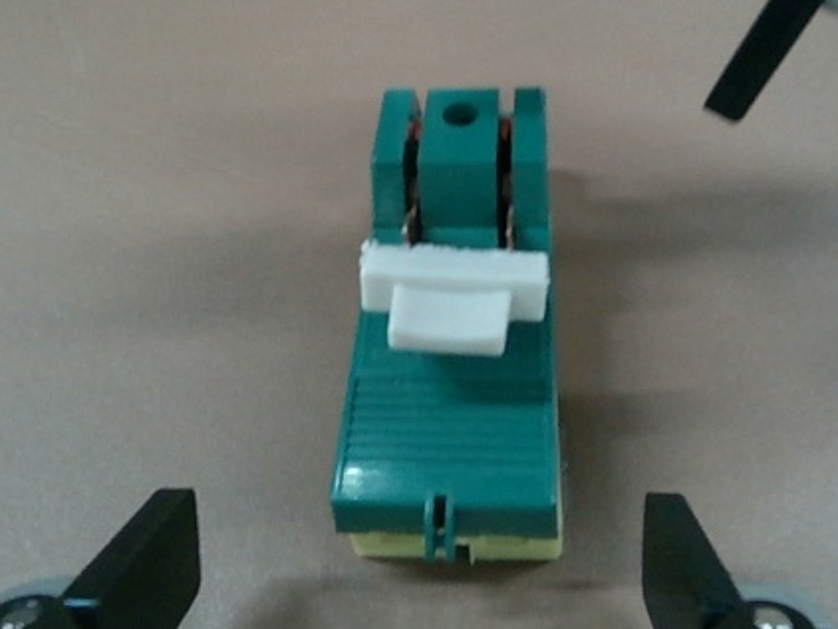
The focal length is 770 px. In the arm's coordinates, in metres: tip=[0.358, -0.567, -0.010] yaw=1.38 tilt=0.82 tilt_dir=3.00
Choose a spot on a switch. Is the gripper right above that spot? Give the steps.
Switch: at (449, 370)
Going straight down, the gripper lands at: (420, 537)
Offset right in the picture ≈ 0.009 m
Offset up in the picture ≈ 0.023 m
Picture right, in the arm's axes = (cos(yaw), sin(yaw)) = (cos(1.38), sin(1.38)) = (0.190, 0.982)
Picture up, in the arm's axes = (-sin(yaw), cos(yaw)) = (-0.982, 0.190)
Move = offset right * picture right + offset up * picture up = 0.009 * (0.190, 0.982) + 0.023 * (-0.982, 0.190) = (-0.021, 0.013) m
Goal = tip + move = (0.358, -0.567) + (-0.021, 0.013) = (0.337, -0.554) m
Length of the move = sqrt((-0.021)^2 + 0.013^2) = 0.025 m
Lined up (within 0.02 m)? 0.025 >= 0.02, so no
